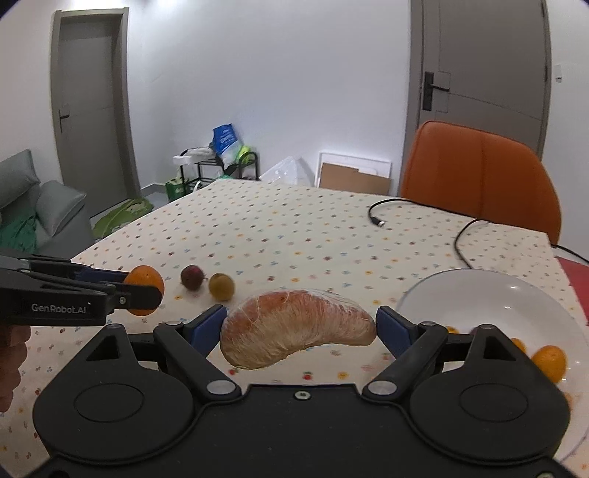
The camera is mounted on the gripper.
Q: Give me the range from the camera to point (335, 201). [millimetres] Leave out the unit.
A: 475
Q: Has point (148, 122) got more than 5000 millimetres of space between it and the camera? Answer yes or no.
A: No.
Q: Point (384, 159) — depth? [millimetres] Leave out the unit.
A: 1598
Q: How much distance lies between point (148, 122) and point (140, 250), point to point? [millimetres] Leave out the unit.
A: 2554
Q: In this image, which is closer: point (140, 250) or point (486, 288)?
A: point (486, 288)
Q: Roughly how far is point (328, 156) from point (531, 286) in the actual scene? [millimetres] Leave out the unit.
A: 1617
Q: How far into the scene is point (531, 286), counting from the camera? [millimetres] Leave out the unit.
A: 208
